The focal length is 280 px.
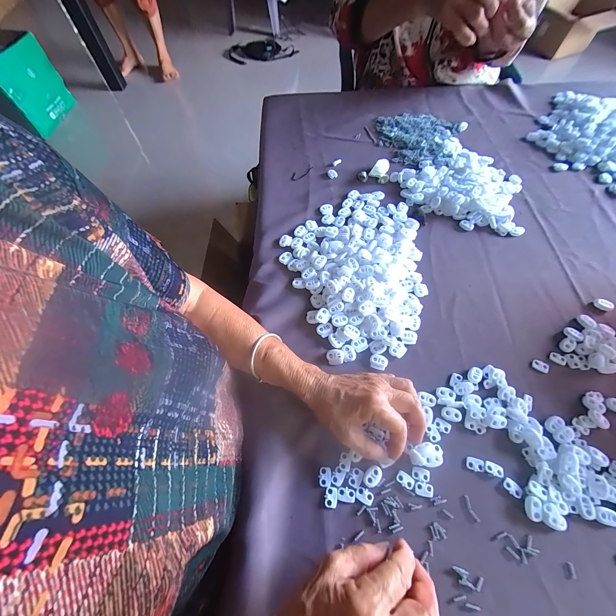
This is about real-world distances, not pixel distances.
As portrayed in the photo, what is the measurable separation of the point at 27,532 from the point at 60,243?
0.511 feet

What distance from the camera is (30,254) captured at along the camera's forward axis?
0.512 ft

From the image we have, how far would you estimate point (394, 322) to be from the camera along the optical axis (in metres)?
0.369

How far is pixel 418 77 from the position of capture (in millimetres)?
607

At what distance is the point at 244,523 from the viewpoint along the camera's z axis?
28.5 centimetres

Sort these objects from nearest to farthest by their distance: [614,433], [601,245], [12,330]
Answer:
[12,330]
[614,433]
[601,245]

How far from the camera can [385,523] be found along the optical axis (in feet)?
0.924

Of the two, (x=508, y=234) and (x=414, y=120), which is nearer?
(x=508, y=234)

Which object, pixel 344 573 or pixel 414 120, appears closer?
pixel 344 573

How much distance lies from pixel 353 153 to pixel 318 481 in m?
0.565

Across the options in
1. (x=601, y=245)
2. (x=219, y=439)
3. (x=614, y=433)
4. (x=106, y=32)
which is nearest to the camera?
(x=219, y=439)

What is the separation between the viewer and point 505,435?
31.4 cm

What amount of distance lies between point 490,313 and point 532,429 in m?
0.151

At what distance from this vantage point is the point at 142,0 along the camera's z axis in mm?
1346

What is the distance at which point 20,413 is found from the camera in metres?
0.125

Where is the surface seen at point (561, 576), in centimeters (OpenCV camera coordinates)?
(23.8, 25.3, 25.9)

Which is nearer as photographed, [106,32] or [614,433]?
[614,433]

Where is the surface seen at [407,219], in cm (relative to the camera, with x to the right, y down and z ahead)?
(16.4, -14.5, 45.3)

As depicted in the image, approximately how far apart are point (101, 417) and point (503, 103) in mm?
856

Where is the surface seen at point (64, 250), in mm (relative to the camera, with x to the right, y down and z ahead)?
(-160, -38, 181)

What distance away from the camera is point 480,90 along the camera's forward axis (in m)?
0.626

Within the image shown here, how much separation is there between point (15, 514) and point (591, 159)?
32.07 inches
